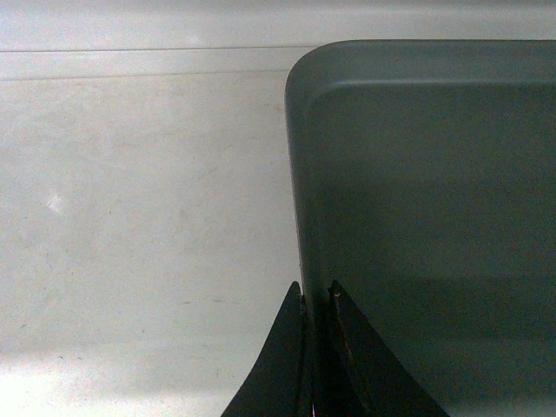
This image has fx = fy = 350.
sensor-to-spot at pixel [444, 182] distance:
12.5 cm
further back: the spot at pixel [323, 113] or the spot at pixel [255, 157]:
the spot at pixel [255, 157]
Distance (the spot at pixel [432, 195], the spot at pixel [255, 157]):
14.3 cm
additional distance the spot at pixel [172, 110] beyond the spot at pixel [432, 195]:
14.2 cm
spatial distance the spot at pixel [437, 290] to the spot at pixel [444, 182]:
4.0 cm
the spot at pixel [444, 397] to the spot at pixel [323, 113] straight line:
11.2 cm
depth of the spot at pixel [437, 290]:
10.8 cm
